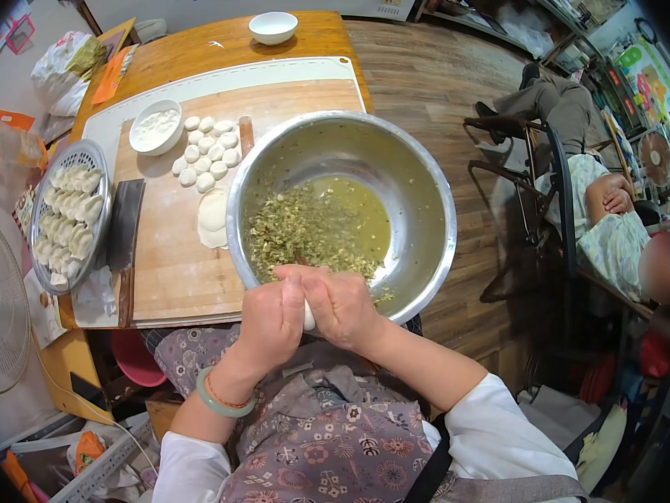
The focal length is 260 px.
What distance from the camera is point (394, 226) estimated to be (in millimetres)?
477

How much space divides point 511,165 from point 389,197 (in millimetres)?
1348

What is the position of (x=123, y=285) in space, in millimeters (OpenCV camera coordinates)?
(-415, 69, 378)

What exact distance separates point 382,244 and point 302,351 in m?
0.244

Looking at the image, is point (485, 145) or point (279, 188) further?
point (485, 145)

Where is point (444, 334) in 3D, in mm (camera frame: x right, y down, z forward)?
(490, 371, 1040)

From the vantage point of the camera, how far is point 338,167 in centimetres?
47.3

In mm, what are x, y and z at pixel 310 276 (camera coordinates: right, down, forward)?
(-21, 23, 228)

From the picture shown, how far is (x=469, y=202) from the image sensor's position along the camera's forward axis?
117.1cm

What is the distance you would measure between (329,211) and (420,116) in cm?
120.5

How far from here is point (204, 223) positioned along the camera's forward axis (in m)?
0.432

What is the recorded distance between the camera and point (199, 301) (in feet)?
1.389

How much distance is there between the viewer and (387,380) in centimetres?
33.5

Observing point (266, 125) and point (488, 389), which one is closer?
point (488, 389)

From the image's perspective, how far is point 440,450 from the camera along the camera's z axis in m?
0.199

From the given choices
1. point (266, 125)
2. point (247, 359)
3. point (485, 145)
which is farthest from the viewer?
point (485, 145)

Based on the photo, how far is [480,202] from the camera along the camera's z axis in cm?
118.9

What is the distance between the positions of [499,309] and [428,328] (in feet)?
1.526

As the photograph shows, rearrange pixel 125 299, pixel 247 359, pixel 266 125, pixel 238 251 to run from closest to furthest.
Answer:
pixel 247 359
pixel 238 251
pixel 125 299
pixel 266 125

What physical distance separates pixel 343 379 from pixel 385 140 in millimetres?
367

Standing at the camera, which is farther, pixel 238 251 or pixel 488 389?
pixel 238 251

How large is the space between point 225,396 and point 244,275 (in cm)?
16.0

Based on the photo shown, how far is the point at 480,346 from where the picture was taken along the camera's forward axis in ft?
3.581
